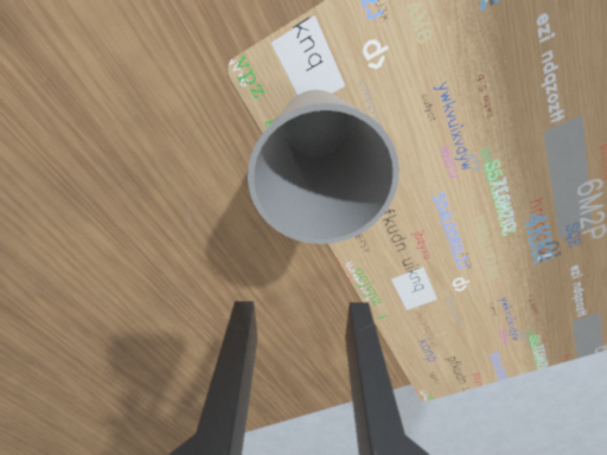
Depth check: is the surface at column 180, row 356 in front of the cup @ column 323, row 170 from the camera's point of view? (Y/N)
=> N
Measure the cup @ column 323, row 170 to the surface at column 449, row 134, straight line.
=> ~10.5 centimeters
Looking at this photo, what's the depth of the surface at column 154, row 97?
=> ~24.7 centimeters
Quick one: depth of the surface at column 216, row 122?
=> ~25.6 centimeters
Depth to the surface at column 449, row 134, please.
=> ~26.1 centimeters
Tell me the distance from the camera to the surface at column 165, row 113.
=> ~25.3 centimeters
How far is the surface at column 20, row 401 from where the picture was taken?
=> ~44.4 centimeters
